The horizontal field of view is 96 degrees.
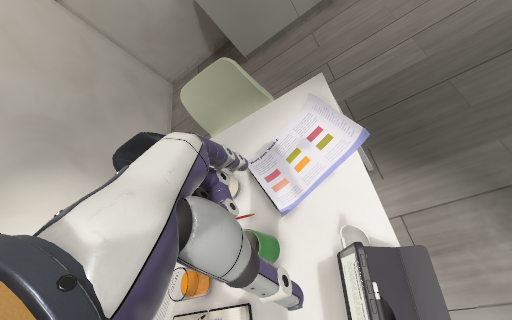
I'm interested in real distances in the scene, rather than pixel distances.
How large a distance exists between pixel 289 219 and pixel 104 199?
54.9 cm

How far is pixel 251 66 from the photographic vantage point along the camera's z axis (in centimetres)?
216.3

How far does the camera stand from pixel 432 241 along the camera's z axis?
3.236ft

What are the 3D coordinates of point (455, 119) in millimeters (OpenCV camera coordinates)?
(948, -192, 1097)

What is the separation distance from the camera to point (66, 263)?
5.9cm

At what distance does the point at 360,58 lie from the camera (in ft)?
4.979

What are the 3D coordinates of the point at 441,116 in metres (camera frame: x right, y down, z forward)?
(0.911, -0.214, 1.134)

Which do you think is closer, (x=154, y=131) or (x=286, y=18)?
(x=286, y=18)

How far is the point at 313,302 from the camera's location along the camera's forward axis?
1.613ft

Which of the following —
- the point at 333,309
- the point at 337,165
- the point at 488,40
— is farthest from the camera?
the point at 488,40

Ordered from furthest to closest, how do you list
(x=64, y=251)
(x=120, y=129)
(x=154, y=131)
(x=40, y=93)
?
1. (x=154, y=131)
2. (x=120, y=129)
3. (x=40, y=93)
4. (x=64, y=251)

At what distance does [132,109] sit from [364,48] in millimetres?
2080

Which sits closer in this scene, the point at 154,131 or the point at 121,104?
the point at 121,104

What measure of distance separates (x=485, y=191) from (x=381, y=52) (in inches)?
37.69

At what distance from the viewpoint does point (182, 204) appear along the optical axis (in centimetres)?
9.7

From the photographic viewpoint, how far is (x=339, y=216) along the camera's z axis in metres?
0.524

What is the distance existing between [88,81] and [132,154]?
1160mm

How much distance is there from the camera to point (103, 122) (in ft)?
6.397

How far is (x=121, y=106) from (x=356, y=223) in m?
2.323

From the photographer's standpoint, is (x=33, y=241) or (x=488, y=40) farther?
(x=488, y=40)

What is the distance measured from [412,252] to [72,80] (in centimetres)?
243.2

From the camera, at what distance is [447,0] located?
4.351 feet

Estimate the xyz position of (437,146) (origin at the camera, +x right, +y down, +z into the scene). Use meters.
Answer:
(0.864, -0.064, 1.099)
